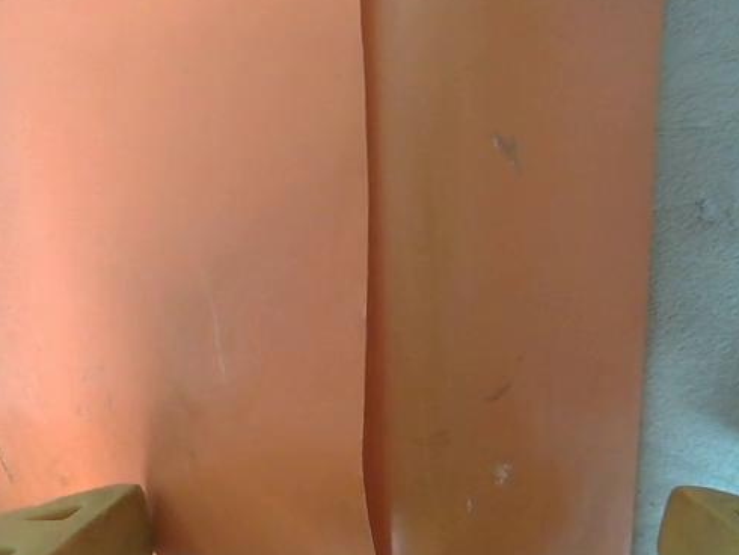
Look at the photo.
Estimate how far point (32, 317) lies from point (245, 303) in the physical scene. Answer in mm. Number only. 62
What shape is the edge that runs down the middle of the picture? It is a long, nearly straight line with a slight waviness.
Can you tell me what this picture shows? It shows a close-up of a scuffed orange, sheet-like surface with an edge running down it, beside a rough grey surface, with two yellowish gripper tips at the bottom corners.
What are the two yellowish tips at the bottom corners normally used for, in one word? Gripping
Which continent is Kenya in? Kenya is in Africa.
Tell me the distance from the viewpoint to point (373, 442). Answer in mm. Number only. 70
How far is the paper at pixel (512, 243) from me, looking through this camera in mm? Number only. 72
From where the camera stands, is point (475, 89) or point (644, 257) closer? point (475, 89)
